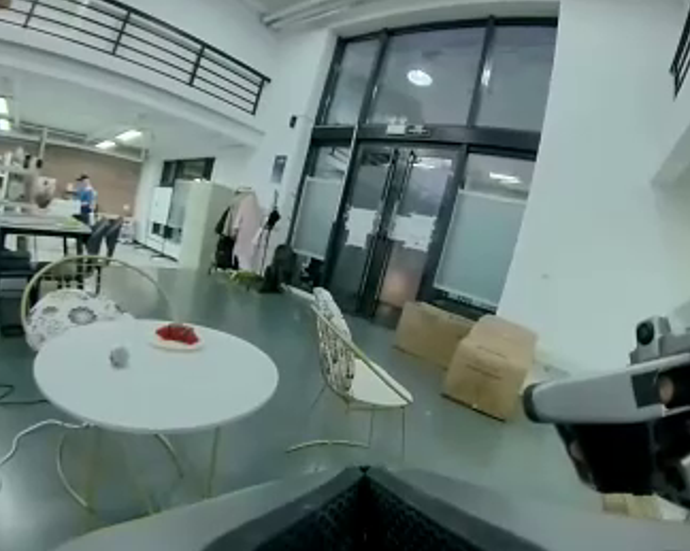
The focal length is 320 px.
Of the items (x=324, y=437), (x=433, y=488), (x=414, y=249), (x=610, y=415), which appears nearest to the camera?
(x=433, y=488)

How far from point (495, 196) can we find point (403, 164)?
4.277 ft

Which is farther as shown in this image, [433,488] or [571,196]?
[571,196]

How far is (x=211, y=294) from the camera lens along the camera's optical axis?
407.4 centimetres

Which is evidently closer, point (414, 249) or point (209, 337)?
point (209, 337)

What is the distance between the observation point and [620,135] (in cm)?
251.2

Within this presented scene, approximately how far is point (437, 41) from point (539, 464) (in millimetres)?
5135

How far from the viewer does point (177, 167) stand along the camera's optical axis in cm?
629.8

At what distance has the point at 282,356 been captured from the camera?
2.638m

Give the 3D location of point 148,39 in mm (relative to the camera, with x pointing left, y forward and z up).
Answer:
(2805, 3751, 3438)

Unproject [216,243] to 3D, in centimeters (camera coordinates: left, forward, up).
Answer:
(215.7, 525.6, 55.9)

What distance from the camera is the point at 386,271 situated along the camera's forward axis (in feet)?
14.084

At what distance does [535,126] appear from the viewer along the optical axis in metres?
3.275

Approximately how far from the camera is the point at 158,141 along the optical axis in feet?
17.912

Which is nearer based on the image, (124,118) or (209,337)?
(209,337)

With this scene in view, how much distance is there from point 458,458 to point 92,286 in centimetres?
294.9

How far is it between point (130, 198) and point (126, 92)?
2.545 meters

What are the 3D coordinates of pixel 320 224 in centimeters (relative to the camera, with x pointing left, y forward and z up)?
(37.5, 494.6, 78.8)

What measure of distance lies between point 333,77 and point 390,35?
112.0 cm

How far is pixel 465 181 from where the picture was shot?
3.758 metres

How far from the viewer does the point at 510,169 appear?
136.30 inches

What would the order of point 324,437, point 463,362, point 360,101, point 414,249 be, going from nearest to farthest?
point 324,437, point 463,362, point 414,249, point 360,101

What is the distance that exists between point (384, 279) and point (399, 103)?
98.66 inches
